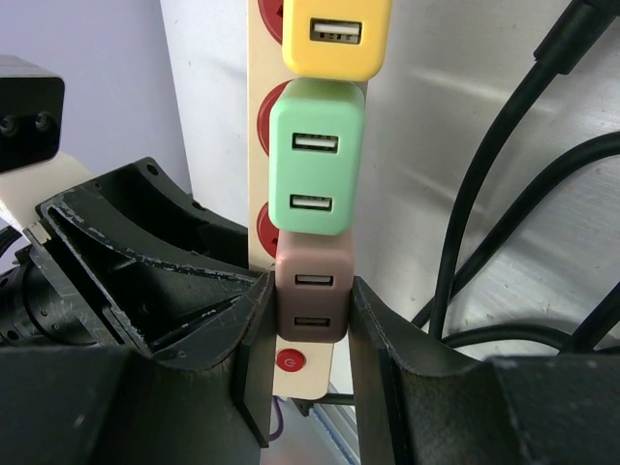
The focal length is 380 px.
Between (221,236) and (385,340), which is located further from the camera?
(221,236)

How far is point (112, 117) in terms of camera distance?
507 millimetres

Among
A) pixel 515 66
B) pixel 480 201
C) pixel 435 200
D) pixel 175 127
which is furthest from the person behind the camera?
pixel 175 127

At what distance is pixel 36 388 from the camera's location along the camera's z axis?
32 mm

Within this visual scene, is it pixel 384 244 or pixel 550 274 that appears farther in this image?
pixel 384 244

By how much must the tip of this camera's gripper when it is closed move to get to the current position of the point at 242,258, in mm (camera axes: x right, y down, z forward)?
(-41, -7, 64)

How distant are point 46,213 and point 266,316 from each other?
0.110m

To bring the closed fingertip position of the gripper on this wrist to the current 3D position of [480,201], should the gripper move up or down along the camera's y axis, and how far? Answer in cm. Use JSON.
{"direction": "up", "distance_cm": 3.4}

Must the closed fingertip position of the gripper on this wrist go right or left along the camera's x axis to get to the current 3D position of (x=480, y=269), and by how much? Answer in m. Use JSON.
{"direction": "right", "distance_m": 0.076}

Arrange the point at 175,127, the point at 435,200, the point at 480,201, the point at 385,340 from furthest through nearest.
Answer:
1. the point at 175,127
2. the point at 435,200
3. the point at 480,201
4. the point at 385,340

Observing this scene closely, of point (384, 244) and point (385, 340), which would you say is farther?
point (384, 244)

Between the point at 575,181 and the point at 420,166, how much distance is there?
0.229 ft

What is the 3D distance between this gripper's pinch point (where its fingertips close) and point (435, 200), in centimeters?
7.7

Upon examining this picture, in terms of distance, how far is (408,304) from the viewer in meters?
0.226

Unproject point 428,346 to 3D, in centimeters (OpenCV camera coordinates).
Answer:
(2.2, 2.1, 7.5)

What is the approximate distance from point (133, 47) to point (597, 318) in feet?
1.819

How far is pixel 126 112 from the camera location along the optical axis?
514 millimetres

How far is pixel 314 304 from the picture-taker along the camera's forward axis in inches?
4.96

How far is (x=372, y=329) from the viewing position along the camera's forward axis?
0.090 meters

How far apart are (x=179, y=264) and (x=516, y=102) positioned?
143mm

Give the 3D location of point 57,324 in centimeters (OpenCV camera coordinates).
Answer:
(-12.9, 4.2, 18.7)

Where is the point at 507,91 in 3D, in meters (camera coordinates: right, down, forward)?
(0.070, -0.054, 0.139)

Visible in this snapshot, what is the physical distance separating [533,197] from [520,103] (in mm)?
37

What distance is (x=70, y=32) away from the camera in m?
0.440

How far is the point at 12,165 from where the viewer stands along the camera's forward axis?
16.7 centimetres

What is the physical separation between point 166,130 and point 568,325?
0.552 metres

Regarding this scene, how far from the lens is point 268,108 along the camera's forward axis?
0.143 metres
